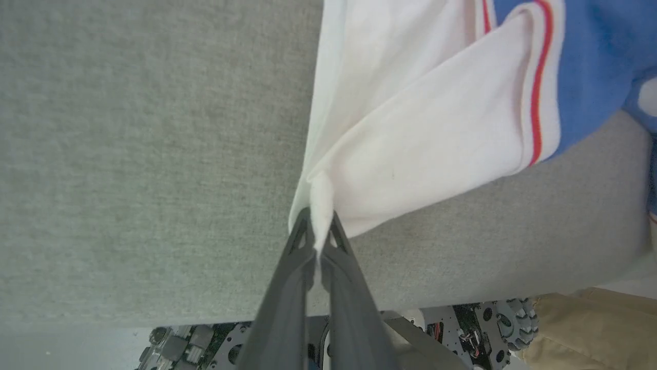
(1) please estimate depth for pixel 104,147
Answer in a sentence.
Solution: The camera depth at pixel 104,147 is 79 millimetres.
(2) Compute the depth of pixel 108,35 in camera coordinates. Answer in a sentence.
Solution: The z-distance from the camera to pixel 108,35 is 74 millimetres.
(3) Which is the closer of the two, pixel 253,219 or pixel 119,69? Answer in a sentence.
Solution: Checking pixel 253,219 against pixel 119,69, the one with less depth is pixel 119,69.
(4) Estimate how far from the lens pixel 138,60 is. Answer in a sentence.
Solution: Pixel 138,60 lies at roughly 77 millimetres from the camera.
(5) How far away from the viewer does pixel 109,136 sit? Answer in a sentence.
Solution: Seen from the camera, pixel 109,136 lies at a depth of 78 millimetres.
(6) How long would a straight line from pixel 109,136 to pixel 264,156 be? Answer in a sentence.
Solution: The segment joining pixel 109,136 and pixel 264,156 has a length of 49 millimetres.
